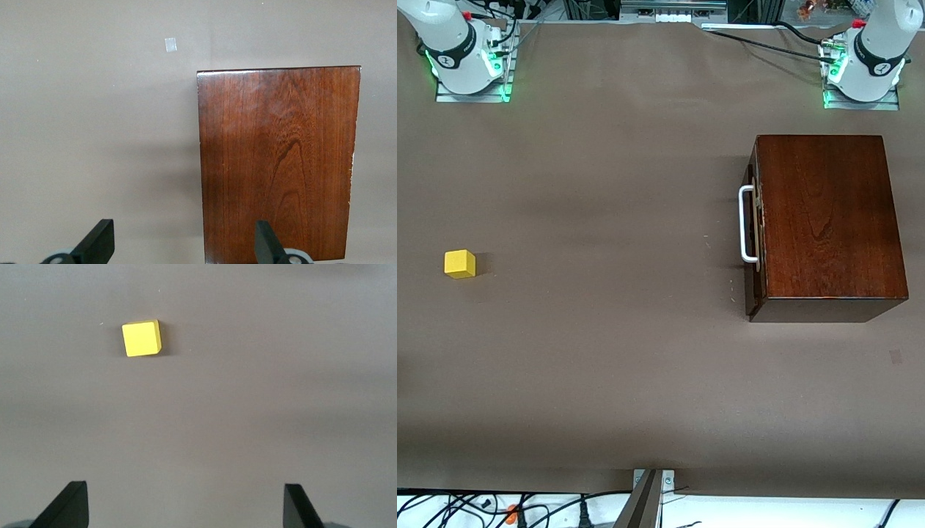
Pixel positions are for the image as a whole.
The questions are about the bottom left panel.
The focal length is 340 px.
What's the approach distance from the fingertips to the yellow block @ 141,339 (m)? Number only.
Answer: 0.365
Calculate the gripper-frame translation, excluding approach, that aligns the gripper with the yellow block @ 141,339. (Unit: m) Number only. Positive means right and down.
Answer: (-0.093, -0.066)
